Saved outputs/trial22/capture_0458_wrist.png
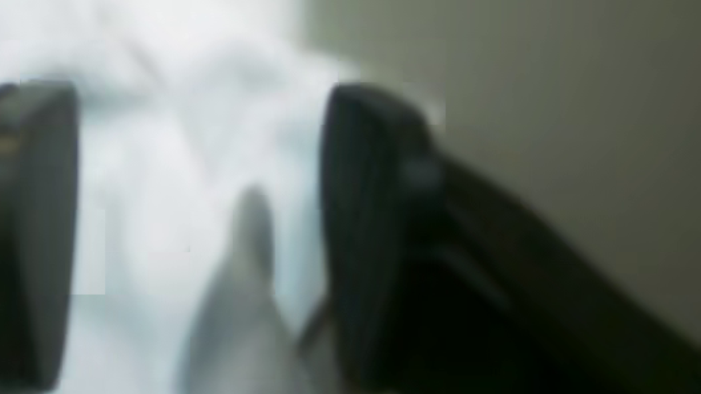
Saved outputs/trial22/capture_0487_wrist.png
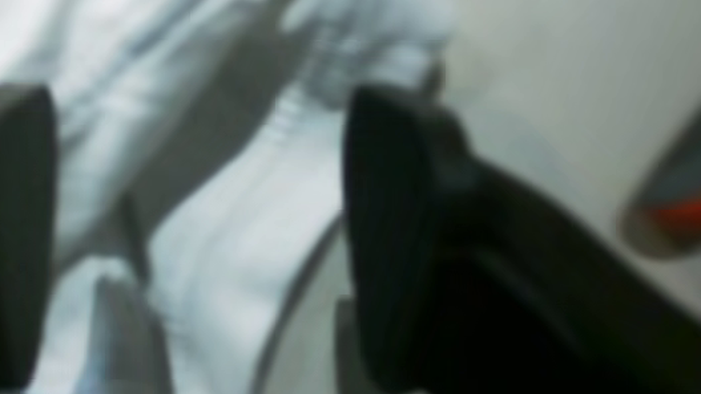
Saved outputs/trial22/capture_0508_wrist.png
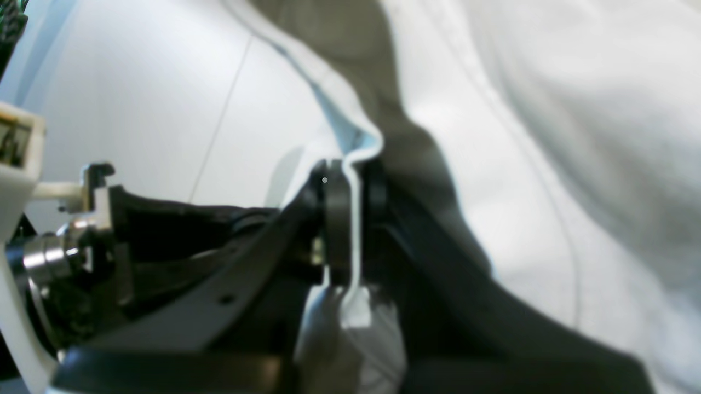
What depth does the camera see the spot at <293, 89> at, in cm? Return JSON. {"estimate_cm": 19.5}
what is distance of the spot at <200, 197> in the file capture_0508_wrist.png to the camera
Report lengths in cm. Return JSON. {"estimate_cm": 22.6}
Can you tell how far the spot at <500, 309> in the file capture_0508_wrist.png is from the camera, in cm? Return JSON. {"estimate_cm": 5.6}
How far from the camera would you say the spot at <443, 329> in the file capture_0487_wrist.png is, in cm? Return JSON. {"estimate_cm": 9.0}
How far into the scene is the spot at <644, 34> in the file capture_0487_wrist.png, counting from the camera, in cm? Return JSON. {"estimate_cm": 18.1}
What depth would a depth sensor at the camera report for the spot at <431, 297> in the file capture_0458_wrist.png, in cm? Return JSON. {"estimate_cm": 8.7}
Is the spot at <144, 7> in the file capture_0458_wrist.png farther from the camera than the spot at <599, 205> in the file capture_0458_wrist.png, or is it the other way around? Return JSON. {"estimate": "spot at <599, 205> in the file capture_0458_wrist.png"}
